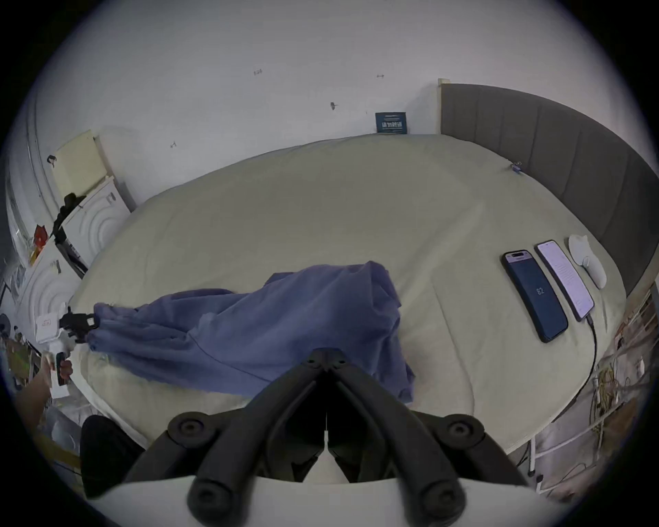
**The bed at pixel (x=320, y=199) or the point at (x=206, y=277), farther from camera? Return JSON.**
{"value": "bed at pixel (x=320, y=199)"}

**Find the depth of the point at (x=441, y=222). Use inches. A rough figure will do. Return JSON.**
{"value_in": 11}

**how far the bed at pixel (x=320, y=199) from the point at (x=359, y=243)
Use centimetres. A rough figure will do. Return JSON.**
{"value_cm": 17}

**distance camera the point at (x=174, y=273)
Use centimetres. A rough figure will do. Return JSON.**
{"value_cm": 31}

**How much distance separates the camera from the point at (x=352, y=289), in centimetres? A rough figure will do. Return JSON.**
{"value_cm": 12}

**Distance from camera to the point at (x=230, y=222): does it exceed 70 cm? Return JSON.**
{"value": false}

